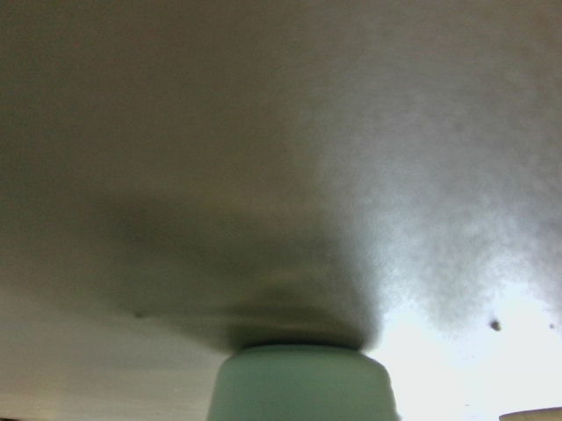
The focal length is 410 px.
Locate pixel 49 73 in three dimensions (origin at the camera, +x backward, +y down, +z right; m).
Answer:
(-0.042, -0.014, -0.024)

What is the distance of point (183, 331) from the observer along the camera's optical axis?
118 mm

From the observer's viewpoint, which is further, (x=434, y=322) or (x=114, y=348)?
(x=114, y=348)

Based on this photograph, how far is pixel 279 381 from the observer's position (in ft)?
0.364

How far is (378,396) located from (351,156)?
0.091 meters

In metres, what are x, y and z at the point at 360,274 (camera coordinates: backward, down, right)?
(-0.082, 0.013, 0.016)

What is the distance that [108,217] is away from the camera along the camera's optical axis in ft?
0.207

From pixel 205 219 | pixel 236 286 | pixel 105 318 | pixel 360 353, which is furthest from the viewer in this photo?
pixel 360 353

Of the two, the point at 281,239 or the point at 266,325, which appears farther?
the point at 266,325

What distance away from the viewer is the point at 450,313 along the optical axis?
0.337 feet

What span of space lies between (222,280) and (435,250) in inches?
1.67

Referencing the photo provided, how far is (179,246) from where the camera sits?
0.071m

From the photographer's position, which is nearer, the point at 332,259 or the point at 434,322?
the point at 332,259

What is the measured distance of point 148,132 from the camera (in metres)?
0.048

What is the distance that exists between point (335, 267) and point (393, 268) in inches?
0.45

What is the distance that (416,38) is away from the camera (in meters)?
0.039

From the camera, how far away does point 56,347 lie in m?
0.137

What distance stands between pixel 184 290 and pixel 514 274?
0.069 metres

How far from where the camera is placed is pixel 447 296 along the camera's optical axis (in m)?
0.092

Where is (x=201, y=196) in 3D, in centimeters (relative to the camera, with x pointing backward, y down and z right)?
(-5.8, -0.2, -1.2)

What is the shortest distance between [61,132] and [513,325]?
118 mm

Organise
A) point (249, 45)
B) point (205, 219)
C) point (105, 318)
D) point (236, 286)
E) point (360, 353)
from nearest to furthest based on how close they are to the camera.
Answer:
point (249, 45), point (205, 219), point (236, 286), point (105, 318), point (360, 353)

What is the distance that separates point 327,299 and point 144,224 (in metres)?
0.048
